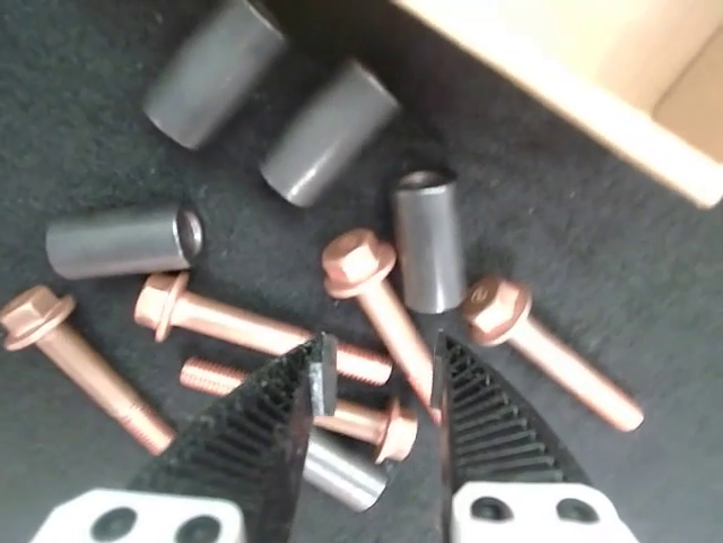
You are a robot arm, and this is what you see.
Seen from the camera, the surface at column 659, row 84 lies at a depth of 0.126m.
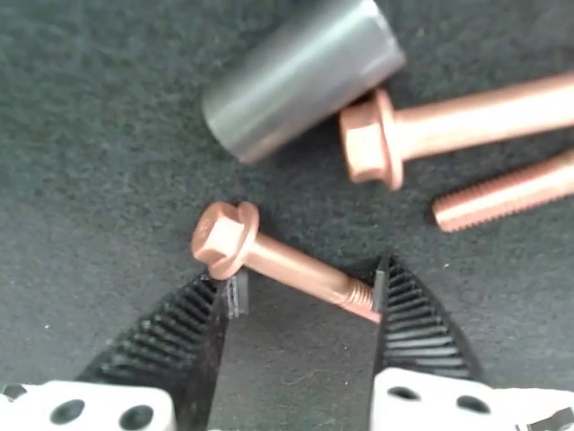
Seen from the camera, the surface at column 387, row 215 lies at a depth of 0.114m.
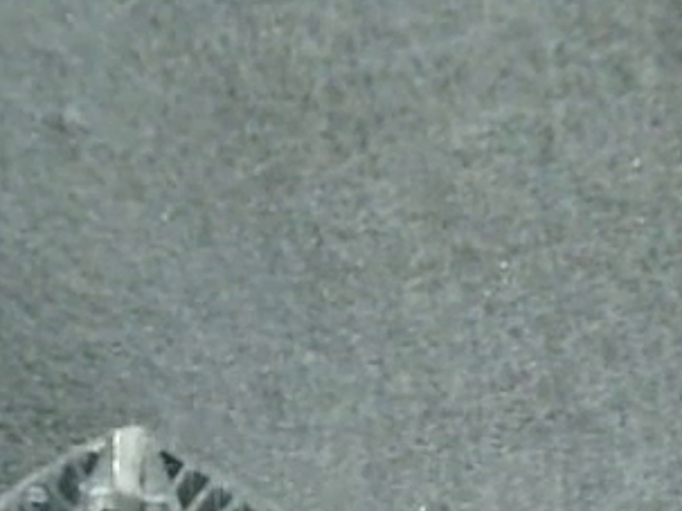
Seen from the camera, the surface at column 401, row 43 lies at a depth of 0.170m.
